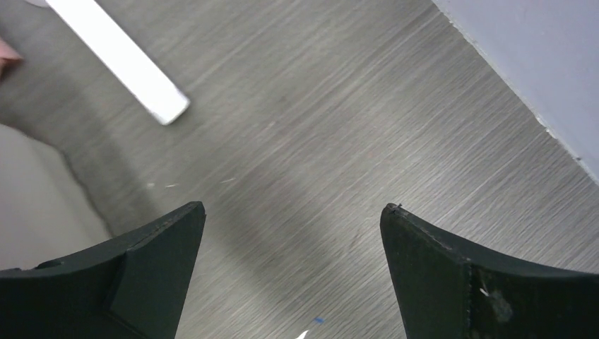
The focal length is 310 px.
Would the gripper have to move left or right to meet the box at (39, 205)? left
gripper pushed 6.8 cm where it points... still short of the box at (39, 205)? no
